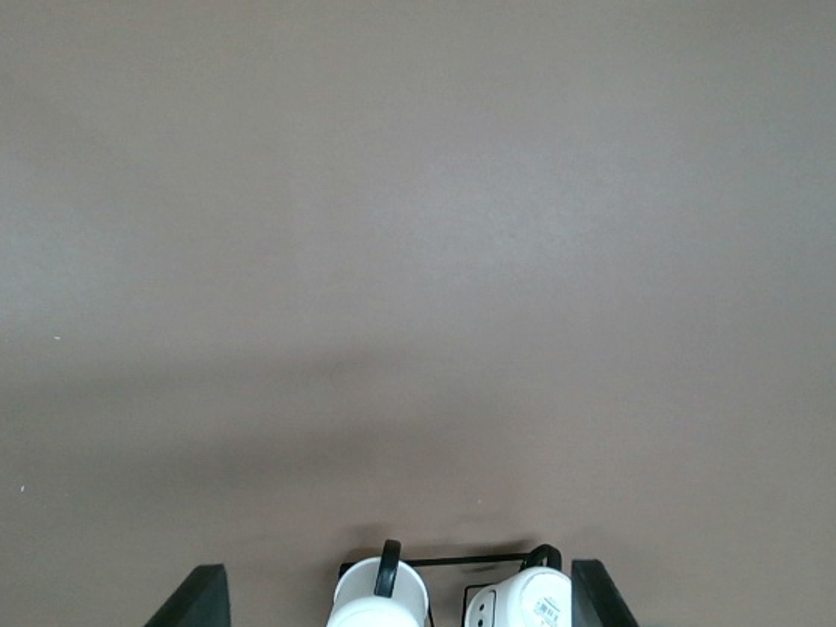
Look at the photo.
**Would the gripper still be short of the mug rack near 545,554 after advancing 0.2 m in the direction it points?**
Yep.

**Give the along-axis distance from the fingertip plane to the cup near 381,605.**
I'd say 31.7 cm.

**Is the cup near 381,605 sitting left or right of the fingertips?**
From what I can see, left.

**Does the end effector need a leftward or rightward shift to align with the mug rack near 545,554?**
It's right for the mug rack near 545,554.

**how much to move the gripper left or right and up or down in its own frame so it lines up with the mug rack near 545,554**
It's 11.9 cm right and 18.0 cm down in the gripper's frame.

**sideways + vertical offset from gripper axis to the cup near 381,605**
To center the cup near 381,605 on the tool axis, the gripper moves 3.7 cm left and 18.9 cm down.

